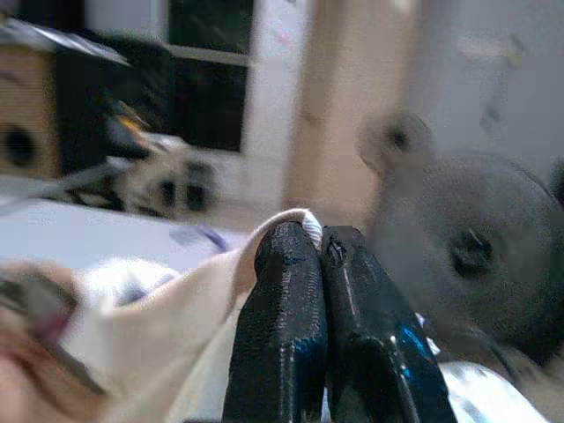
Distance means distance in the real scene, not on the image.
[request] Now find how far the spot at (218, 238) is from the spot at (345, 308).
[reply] 701 millimeters
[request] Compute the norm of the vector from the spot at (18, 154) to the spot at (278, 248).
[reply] 1074 millimeters
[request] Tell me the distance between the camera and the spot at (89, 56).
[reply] 985 millimeters
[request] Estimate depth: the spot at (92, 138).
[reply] 1039 millimeters
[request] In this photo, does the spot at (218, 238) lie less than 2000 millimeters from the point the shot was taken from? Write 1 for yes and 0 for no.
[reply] 1
